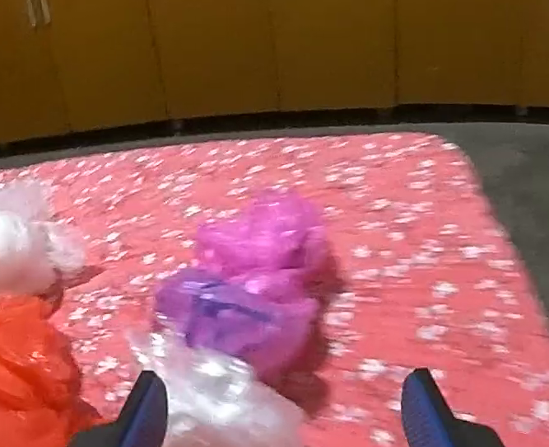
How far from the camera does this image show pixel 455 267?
0.272 metres

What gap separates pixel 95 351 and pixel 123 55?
4.845ft

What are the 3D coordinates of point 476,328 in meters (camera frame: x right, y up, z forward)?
(0.100, -0.051, 0.232)

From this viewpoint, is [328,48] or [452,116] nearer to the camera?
[328,48]

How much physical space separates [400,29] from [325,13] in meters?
0.230

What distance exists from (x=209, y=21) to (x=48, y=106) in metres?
0.662

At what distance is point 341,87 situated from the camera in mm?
1551

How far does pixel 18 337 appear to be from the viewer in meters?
0.184

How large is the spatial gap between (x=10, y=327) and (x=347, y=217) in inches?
8.42

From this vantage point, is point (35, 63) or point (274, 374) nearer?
point (274, 374)

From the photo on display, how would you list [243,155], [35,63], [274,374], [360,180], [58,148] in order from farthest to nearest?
1. [58,148]
2. [35,63]
3. [243,155]
4. [360,180]
5. [274,374]

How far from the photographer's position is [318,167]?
0.382 meters

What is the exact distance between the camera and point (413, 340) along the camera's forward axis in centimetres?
23.3

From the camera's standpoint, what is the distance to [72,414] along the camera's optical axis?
7.40 inches

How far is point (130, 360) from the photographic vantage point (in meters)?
0.241

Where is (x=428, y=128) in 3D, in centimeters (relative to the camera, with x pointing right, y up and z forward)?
(49.2, 31.0, 155.7)

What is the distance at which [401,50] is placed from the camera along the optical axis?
146.1cm
